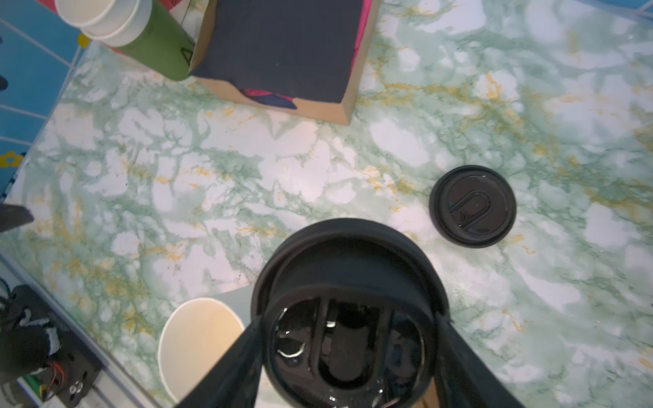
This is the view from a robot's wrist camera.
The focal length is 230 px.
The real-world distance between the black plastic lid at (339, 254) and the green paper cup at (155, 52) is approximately 37 cm.
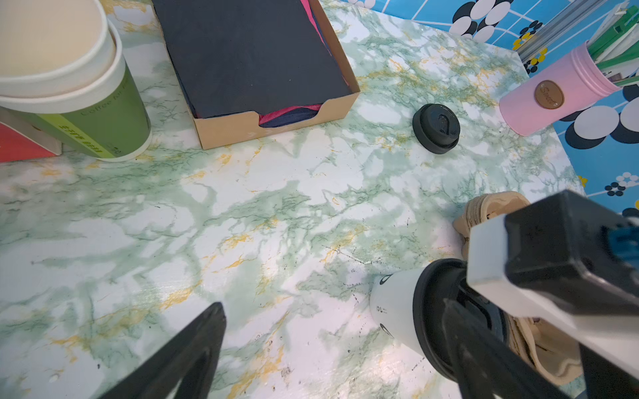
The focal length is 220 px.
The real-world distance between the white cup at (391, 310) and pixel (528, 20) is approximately 82 cm.
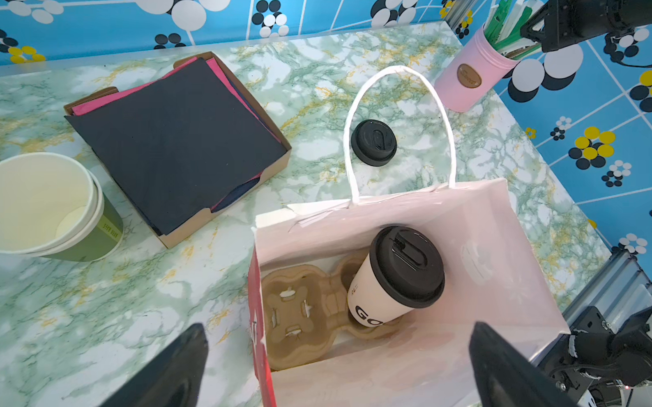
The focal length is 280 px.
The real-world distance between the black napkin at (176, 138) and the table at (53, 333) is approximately 22 cm.
